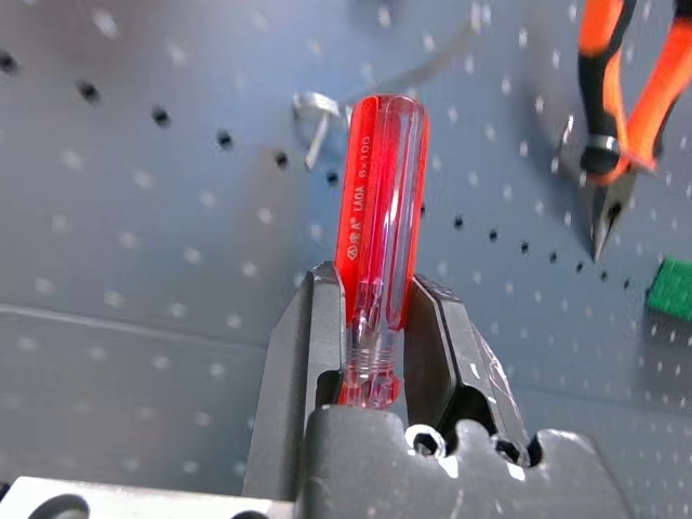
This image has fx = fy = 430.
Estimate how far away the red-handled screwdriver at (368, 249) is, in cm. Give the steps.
Physical span ≈ 3.3 cm
Endpoints: (337, 246), (416, 255)
Span in pixels = √((416 − 337)² + (255 − 246)²) = 80 px
Distance = focal length × physical span ÷ span in pixels = 430 × 3.3 ÷ 80 = 17.7 cm
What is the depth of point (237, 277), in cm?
18.4
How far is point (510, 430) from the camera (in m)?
0.105
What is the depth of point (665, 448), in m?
0.307
